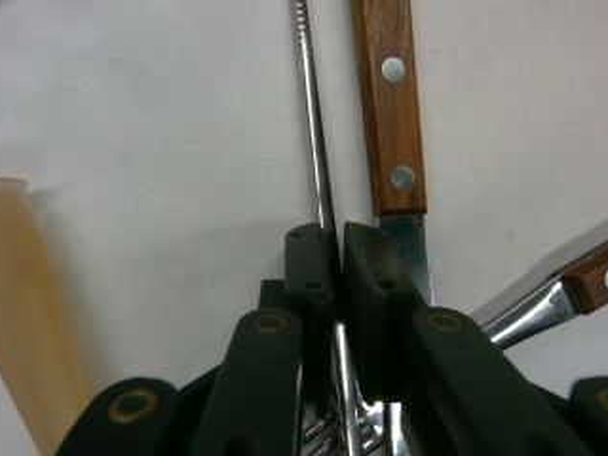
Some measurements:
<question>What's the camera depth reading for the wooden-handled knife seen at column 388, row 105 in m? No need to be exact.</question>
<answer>0.11 meters.</answer>
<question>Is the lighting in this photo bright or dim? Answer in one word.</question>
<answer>Dim</answer>
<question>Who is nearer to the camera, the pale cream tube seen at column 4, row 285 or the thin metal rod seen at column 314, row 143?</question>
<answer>Looks like the pale cream tube.</answer>
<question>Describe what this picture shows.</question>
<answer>A black gripper is over a thin metal rod on a white surface, with wooden-handled metal utensils nearby and a pale tan object to the left.</answer>
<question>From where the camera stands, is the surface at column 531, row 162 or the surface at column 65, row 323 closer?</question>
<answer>I'd say the surface at column 65, row 323.</answer>
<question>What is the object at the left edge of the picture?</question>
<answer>It is a smooth, pale cream or tan object with a rounded, tube-like shape.</answer>
